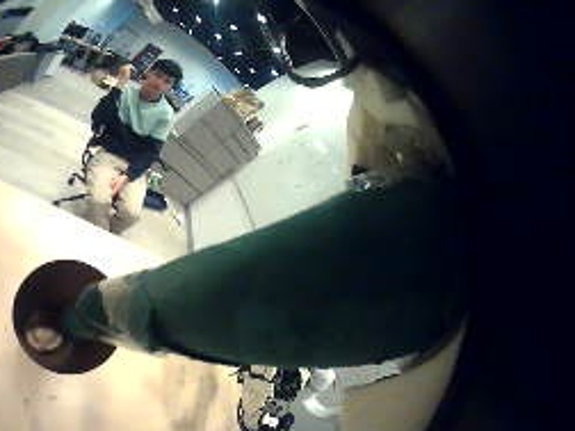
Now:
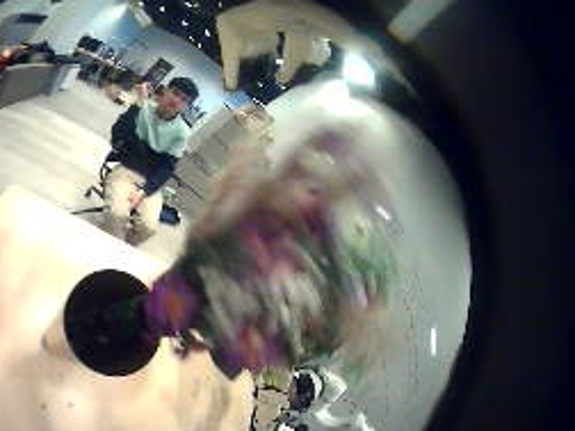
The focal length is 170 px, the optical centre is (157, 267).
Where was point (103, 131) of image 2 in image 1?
[86, 116]
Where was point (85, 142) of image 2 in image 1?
[68, 129]
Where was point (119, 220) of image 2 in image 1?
[101, 206]
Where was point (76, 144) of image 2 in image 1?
[59, 132]
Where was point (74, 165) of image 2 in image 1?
[56, 153]
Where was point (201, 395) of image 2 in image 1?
[188, 382]
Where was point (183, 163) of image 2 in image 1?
[169, 146]
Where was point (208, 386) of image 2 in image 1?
[195, 372]
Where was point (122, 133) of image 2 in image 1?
[103, 117]
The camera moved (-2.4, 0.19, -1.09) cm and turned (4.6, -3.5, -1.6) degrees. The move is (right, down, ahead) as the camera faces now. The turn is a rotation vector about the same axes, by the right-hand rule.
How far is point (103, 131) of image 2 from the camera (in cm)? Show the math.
In image 1: (86, 116)
Lens distortion: too large to triangulate
Depth ≈ 194.8 cm
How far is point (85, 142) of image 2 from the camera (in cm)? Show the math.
In image 1: (68, 129)
Lens distortion: too large to triangulate
Depth ≈ 177.3 cm
